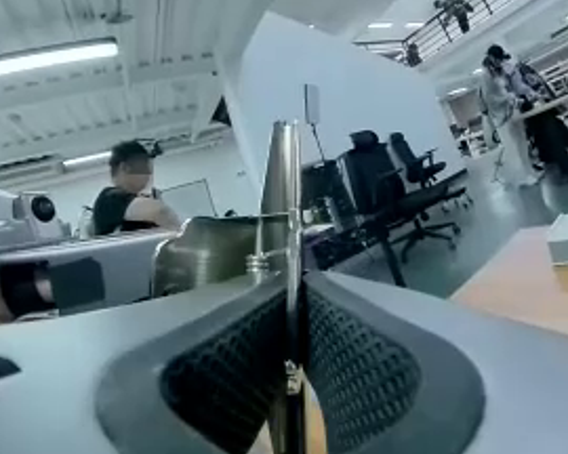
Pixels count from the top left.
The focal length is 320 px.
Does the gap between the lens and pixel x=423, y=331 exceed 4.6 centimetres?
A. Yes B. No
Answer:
A. Yes
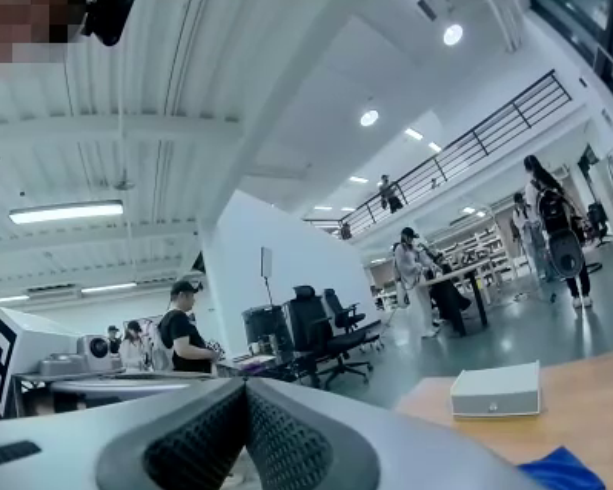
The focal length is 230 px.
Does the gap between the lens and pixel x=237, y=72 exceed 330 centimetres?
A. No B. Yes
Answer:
A. No
